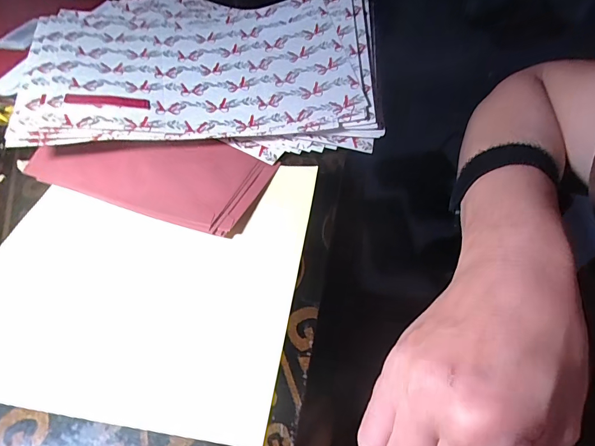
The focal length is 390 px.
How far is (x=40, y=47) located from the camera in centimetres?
35.0

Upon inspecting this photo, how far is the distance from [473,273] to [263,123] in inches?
8.52

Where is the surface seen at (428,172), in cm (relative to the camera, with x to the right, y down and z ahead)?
(28.5, -10.9, 82.9)

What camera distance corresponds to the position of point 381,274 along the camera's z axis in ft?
2.171

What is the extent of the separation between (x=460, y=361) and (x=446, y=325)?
2.2cm

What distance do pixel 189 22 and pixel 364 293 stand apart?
1.519 ft

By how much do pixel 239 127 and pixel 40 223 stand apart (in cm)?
17.1

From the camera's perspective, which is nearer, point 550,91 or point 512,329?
point 512,329

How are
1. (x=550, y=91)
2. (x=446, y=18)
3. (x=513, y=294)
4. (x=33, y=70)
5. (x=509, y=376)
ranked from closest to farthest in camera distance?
(x=509, y=376) → (x=513, y=294) → (x=550, y=91) → (x=33, y=70) → (x=446, y=18)

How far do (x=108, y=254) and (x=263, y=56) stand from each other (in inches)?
9.15

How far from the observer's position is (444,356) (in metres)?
0.161

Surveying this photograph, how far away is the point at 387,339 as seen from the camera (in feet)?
1.985

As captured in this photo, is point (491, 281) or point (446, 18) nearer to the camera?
point (491, 281)

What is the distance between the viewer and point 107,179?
1.041 feet

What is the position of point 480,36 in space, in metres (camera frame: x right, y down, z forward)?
(0.260, -0.265, 0.537)

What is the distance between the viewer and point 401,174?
84.4cm

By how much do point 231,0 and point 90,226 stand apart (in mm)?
1373

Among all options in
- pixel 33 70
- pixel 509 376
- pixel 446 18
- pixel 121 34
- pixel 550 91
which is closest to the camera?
pixel 509 376

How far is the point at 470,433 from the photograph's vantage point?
141mm

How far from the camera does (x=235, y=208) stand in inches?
11.73

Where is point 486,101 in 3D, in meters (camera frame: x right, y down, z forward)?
(0.158, -0.101, 0.316)

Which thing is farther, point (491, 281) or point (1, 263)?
point (1, 263)

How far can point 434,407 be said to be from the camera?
0.503 feet
